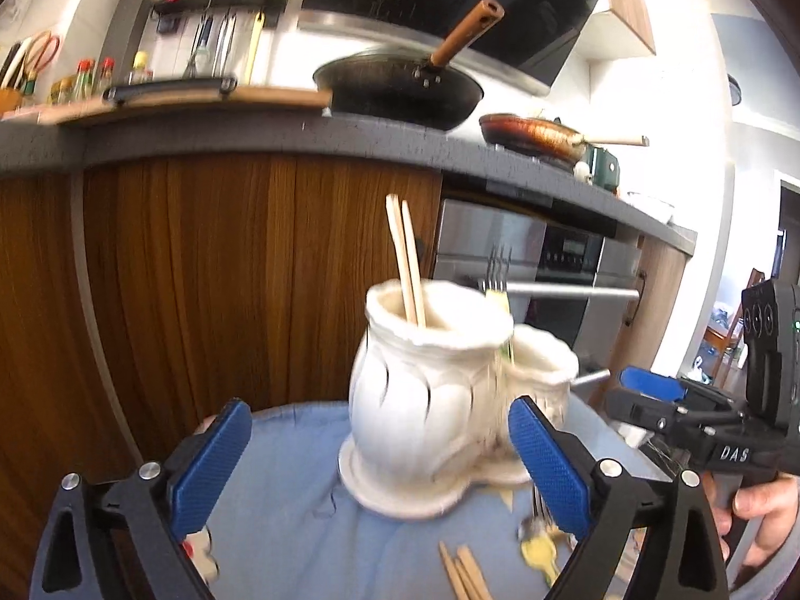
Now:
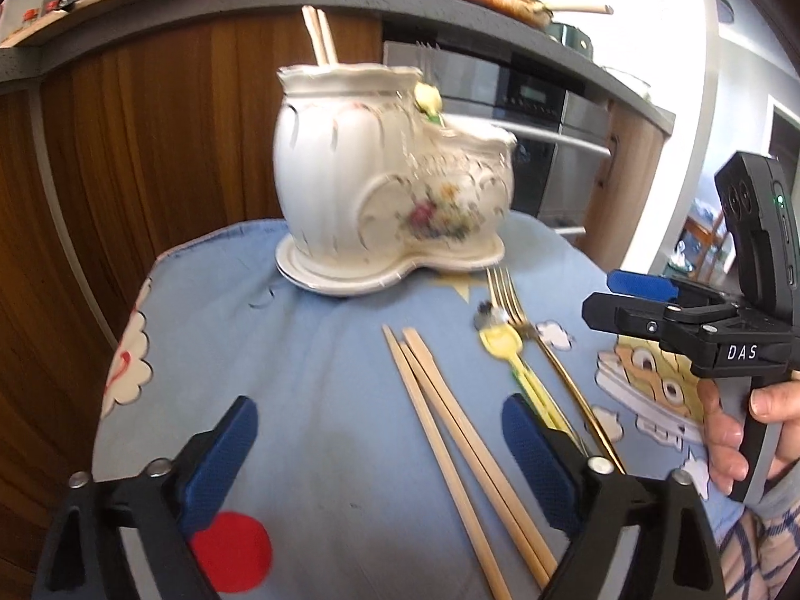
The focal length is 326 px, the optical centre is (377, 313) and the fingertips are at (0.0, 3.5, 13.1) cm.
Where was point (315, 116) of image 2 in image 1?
[408, 383]
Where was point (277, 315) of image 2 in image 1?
[343, 532]
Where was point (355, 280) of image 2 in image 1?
[419, 503]
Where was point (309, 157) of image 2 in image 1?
[398, 422]
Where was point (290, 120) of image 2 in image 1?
[380, 375]
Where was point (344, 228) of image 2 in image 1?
[420, 476]
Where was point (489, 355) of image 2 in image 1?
[528, 566]
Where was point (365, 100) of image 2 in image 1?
[460, 367]
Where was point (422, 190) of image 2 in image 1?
[493, 437]
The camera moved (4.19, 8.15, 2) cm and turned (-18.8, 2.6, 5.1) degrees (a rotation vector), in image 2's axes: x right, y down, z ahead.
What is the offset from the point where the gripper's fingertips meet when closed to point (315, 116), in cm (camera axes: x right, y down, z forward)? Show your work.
Same point in image 1: (408, 383)
Lens distortion: too large to triangulate
Depth ≈ 14.4 cm
Right of the camera ≈ -3.2 cm
Down from the camera ≈ -10.1 cm
Offset = (right, down, depth) − fingertips = (-3.2, -10.1, 14.4) − (0.0, 3.5, 13.1) = (-3.2, -13.6, 1.3) cm
Is that point where the fingertips would close? no
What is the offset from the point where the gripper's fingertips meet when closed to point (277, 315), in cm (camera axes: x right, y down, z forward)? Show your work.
Same point in image 1: (343, 532)
Lens distortion: too large to triangulate
Depth ≈ 20.4 cm
Right of the camera = (x − centre x) × depth / focal length = (277 − 377) × 20.4 / 326 = -6.3 cm
Down from the camera = (y − centre y) × depth / focal length = (315 − 313) × 20.4 / 326 = 0.1 cm
Offset = (right, down, depth) − fingertips = (-6.3, 0.1, 20.4) − (0.0, 3.5, 13.1) = (-6.3, -3.4, 7.3) cm
Is that point where the fingertips would close? no
